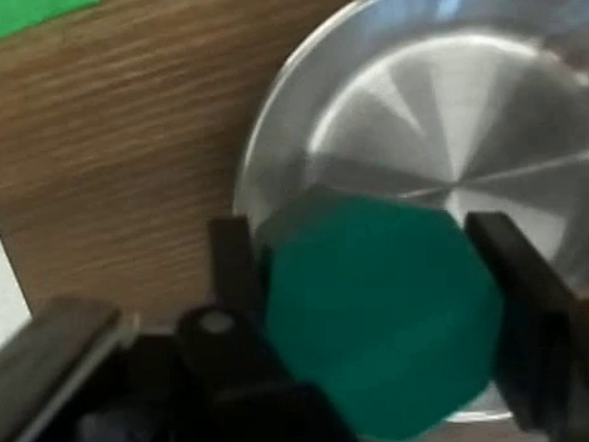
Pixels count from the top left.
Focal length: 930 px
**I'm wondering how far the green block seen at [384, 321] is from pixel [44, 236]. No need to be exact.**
~17 centimeters

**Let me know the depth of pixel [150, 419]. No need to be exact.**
It's roughly 12 centimeters from the lens.

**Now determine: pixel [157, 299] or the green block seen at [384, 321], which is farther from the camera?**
Pixel [157, 299] is more distant.

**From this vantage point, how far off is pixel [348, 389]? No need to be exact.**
Somewhere near 16 centimeters.

